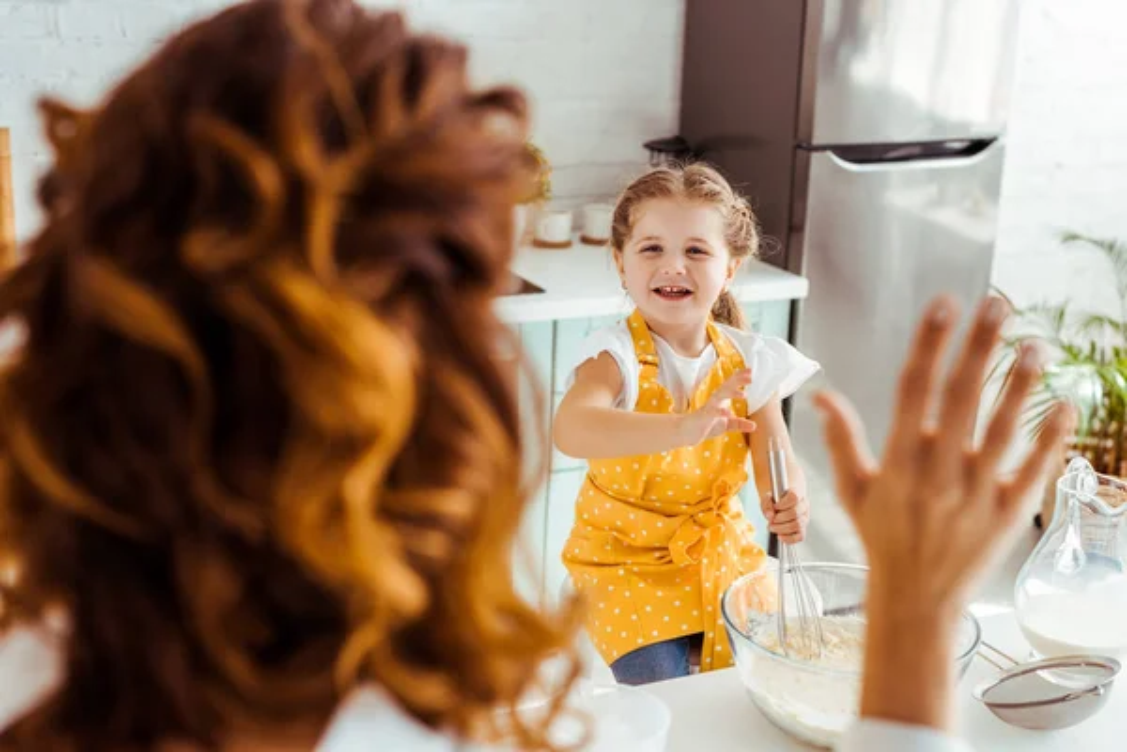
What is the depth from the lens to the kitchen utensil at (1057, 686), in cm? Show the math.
Edges: (979, 653), (1121, 669)
True size across the line of sight ~ 14.2 cm
Apparent size = sqrt((1121 - 979)**2 + (669 - 653)**2) = 143 px
Focal length ~ 1300 px
Depth = focal length * true size / apparent size = 1300 * 14.2 / 143 = 129.1 cm
